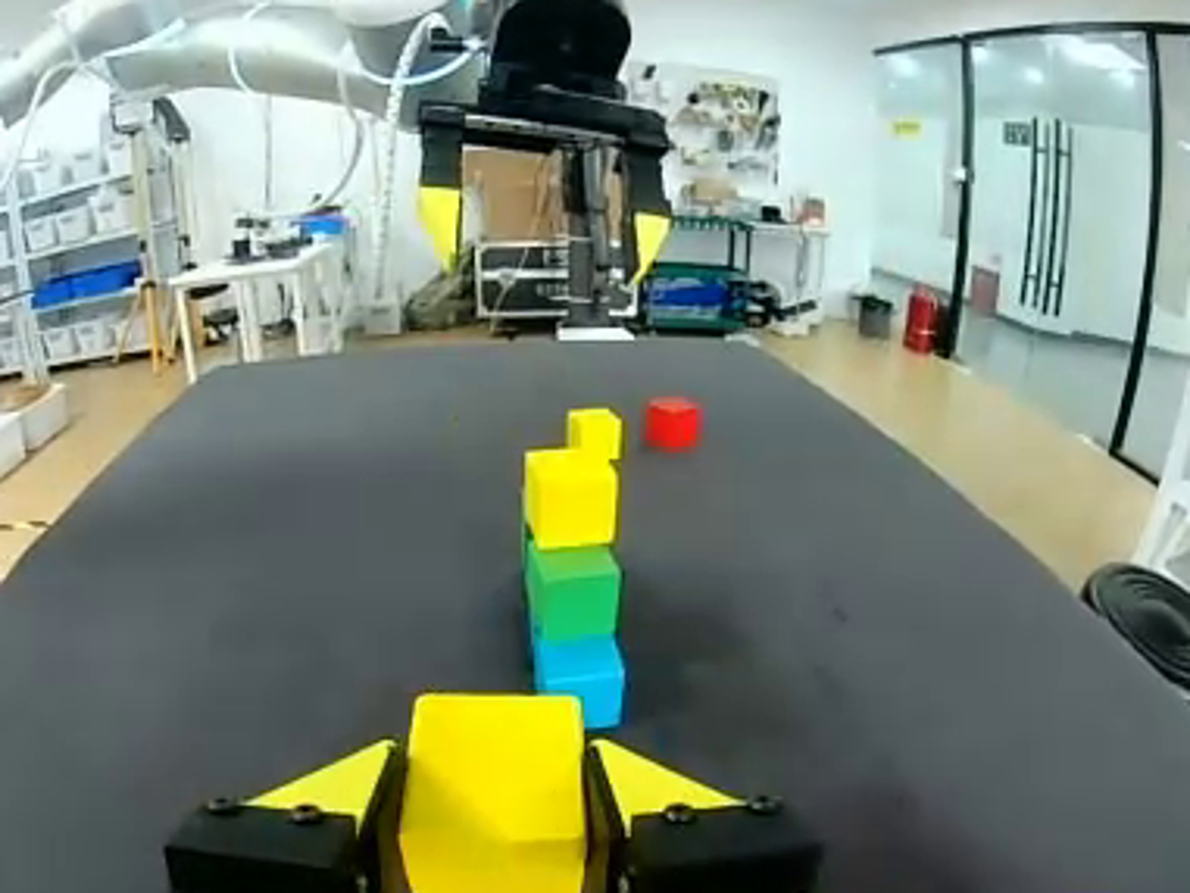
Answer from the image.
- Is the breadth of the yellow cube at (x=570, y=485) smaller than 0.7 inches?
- No.
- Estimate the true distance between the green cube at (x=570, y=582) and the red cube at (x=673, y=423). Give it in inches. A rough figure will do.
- I'd say 11 inches.
